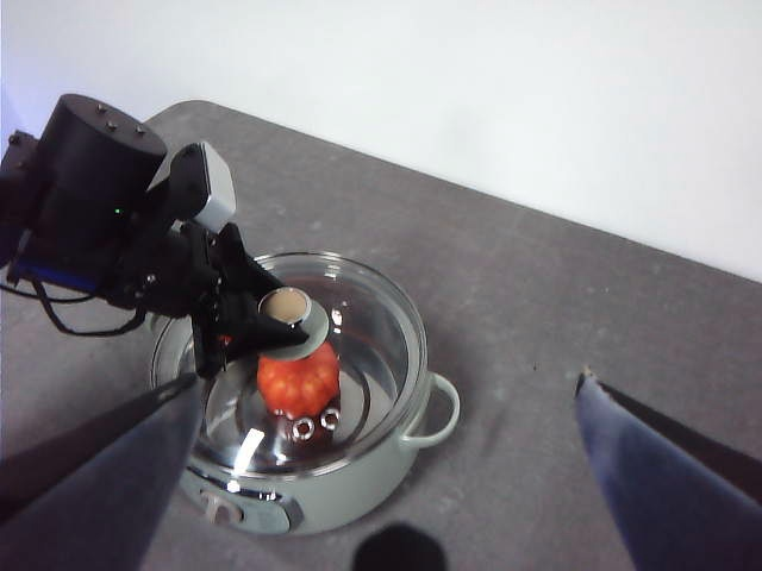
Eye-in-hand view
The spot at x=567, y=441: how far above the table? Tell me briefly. It's 0.0 cm up.
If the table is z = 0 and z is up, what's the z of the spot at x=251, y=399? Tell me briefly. It's 2.2 cm up.
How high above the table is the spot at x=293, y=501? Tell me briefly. It's 10.5 cm up.
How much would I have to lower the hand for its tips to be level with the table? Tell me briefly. The drop is 41.1 cm.
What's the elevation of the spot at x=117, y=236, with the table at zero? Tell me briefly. It's 29.7 cm up.
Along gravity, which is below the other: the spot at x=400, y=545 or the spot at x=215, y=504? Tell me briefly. It's the spot at x=400, y=545.
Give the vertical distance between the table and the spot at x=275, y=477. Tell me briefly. Its height is 13.3 cm.
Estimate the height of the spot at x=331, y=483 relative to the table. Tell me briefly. Its height is 11.7 cm.
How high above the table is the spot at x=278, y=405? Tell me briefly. It's 8.4 cm up.
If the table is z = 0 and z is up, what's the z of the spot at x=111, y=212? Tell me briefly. Its height is 31.7 cm.
